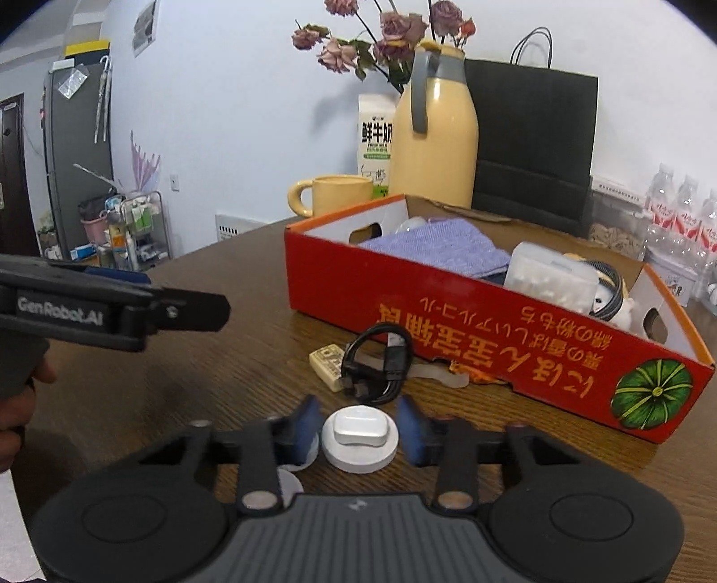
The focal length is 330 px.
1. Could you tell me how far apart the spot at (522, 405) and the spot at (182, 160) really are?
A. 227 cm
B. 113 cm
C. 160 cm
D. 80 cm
C
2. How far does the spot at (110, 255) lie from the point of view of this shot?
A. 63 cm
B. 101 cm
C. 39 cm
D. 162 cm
D
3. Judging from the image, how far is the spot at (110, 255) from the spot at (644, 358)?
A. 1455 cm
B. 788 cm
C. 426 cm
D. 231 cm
D
